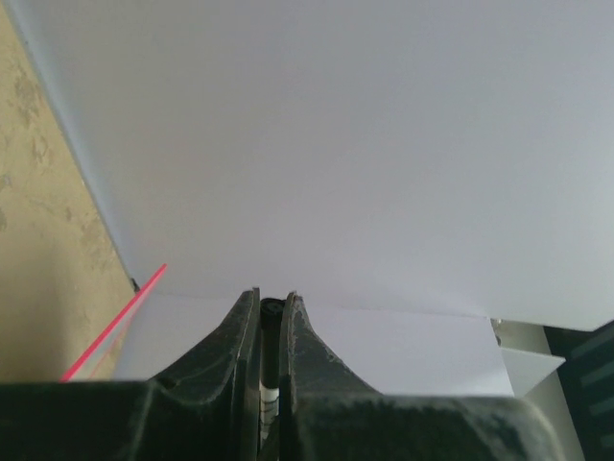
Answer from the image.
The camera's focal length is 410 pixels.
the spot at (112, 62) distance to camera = 57.3 cm
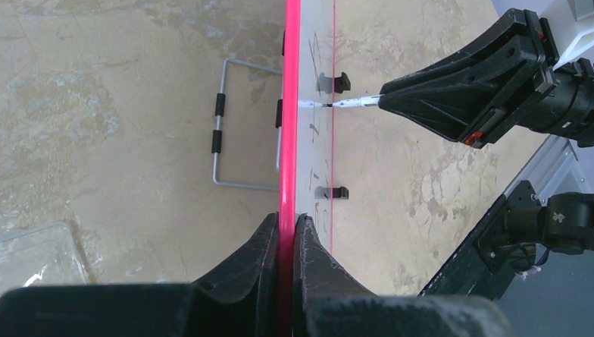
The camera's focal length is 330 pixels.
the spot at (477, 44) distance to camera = 26.2 cm
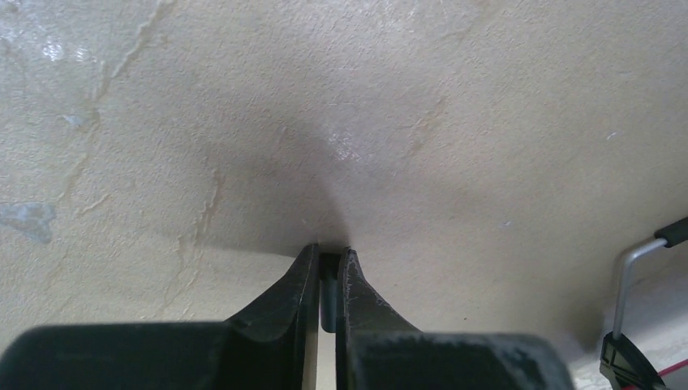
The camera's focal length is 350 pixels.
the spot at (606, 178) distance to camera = 16.6 cm
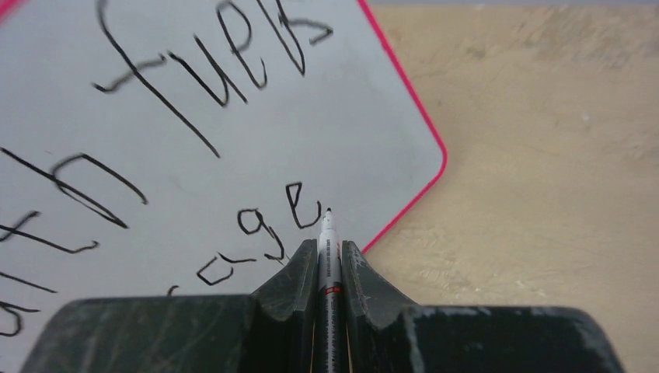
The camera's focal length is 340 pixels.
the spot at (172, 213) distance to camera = 23.8 cm
